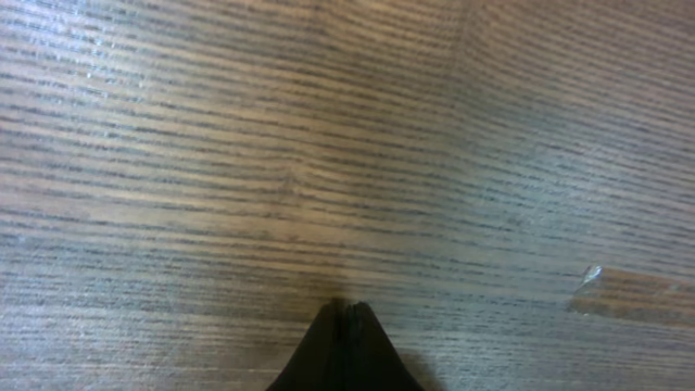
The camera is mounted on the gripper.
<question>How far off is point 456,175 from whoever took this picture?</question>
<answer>9.9 cm.</answer>
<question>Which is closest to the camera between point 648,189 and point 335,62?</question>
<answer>Point 335,62.</answer>
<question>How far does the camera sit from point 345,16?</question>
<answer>8.4 cm.</answer>
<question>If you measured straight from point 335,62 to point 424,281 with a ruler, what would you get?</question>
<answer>6.6 cm.</answer>
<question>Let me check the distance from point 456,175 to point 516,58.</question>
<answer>3.5 cm.</answer>
